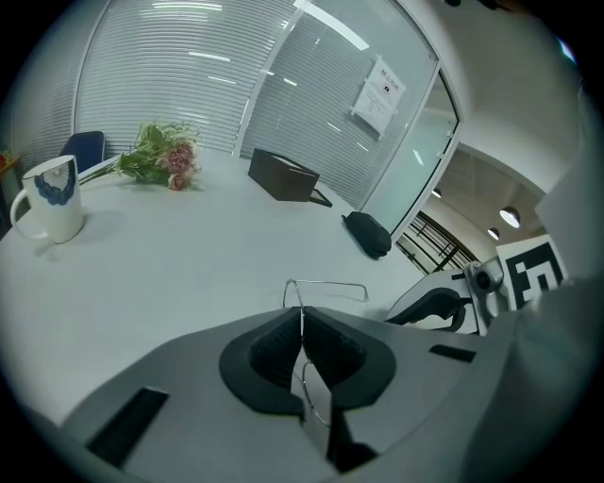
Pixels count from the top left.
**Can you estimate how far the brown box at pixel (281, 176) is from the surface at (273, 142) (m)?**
0.52

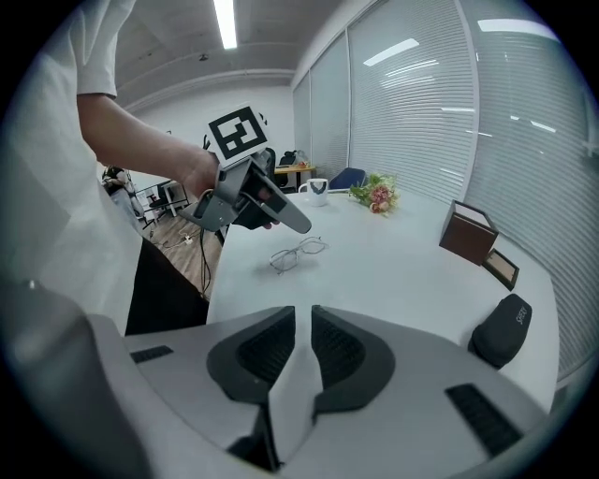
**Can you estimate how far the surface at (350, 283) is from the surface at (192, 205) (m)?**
0.27

